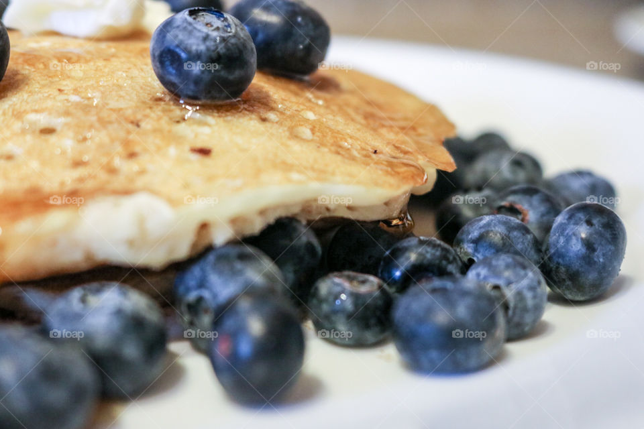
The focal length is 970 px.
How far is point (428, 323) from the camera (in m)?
0.119
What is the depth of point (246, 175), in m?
0.130
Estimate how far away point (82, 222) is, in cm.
12.3
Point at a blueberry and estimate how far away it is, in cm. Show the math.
Pixel: (112, 334)
Edges: (64, 293), (159, 374)
Apparent size = sqrt((159 - 64)^2 + (374 - 293)^2) = 125 px
Real size: about 1.5 cm
Depth = focal length * real size / apparent size = 970 * 1.5 / 125 = 11.6 cm
